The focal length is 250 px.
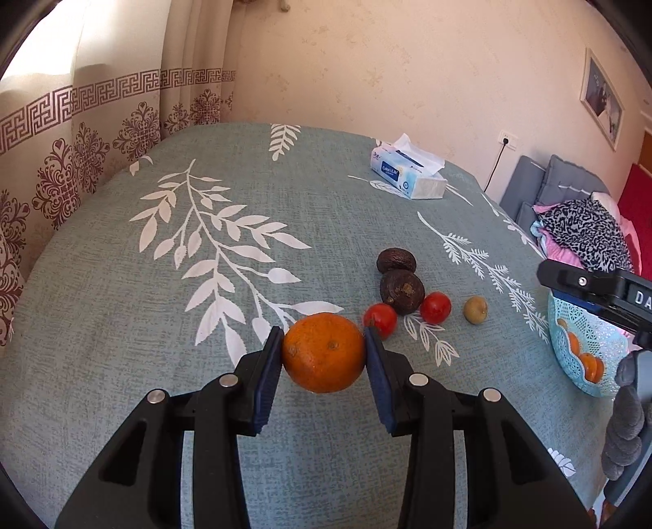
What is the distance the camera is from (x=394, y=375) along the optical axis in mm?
79

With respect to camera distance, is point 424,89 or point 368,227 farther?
point 424,89

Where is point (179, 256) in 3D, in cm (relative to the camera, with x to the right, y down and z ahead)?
(-13.7, -1.2, 21.2)

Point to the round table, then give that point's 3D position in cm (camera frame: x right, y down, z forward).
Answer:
[122,285], at (-17.7, 1.5, 16.9)

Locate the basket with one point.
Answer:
(571,326)

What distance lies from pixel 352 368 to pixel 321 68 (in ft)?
3.91

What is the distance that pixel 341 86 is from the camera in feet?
3.00

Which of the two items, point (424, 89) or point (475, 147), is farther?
point (475, 147)

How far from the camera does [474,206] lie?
0.45m

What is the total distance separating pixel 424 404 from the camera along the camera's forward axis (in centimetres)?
6.3

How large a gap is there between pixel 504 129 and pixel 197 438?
68.22 inches

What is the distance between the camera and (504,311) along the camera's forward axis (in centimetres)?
24.4

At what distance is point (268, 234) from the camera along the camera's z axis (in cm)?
26.2

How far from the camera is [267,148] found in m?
0.43

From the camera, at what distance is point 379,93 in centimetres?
94.3

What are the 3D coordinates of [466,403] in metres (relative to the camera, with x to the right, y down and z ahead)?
(0.048, 0.045, 0.065)

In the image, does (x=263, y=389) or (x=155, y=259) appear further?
(x=155, y=259)

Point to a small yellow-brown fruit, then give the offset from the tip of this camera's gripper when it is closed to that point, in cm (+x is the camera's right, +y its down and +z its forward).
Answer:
(475, 309), offset (15.1, 0.6, 8.3)

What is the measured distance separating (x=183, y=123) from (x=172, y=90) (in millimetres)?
112

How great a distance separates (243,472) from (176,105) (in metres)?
0.68
